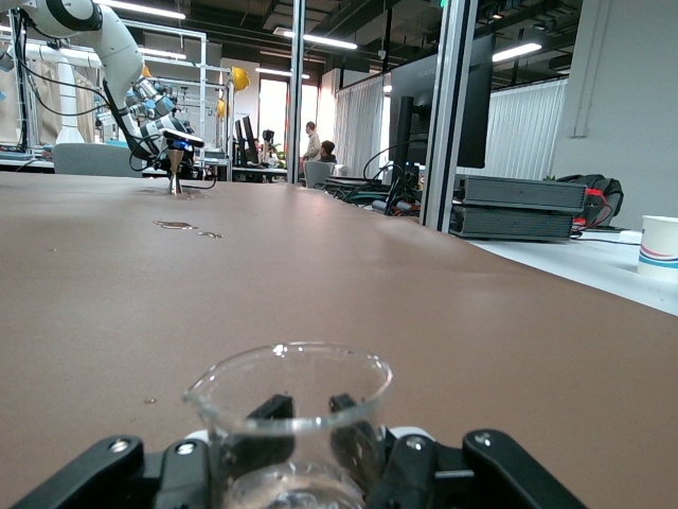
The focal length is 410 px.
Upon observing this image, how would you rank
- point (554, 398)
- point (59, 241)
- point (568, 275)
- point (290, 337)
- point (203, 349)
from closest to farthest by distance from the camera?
point (554, 398) → point (203, 349) → point (290, 337) → point (59, 241) → point (568, 275)

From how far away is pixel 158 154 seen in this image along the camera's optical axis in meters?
1.06

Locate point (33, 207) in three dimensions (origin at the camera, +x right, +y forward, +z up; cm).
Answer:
(-55.3, 73.0, 8.8)

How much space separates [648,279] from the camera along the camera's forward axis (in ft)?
1.84

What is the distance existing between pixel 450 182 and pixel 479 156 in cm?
42.6

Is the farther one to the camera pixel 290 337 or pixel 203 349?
pixel 290 337

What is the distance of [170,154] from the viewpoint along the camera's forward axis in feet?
3.43

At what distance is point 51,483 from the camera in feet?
0.32

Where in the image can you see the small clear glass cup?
(285, 407)

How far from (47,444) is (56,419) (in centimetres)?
1.7

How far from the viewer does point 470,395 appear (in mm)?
223

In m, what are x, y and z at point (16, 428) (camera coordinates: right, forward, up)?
(-0.136, 0.170, -0.072)

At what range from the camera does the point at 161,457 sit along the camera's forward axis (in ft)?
0.35

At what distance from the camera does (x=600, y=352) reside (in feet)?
0.95

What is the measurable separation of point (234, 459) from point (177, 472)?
1.4 cm

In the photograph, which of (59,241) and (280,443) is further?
(59,241)

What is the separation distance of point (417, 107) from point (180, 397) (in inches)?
47.47

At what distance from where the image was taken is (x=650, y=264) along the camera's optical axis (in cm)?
59.2
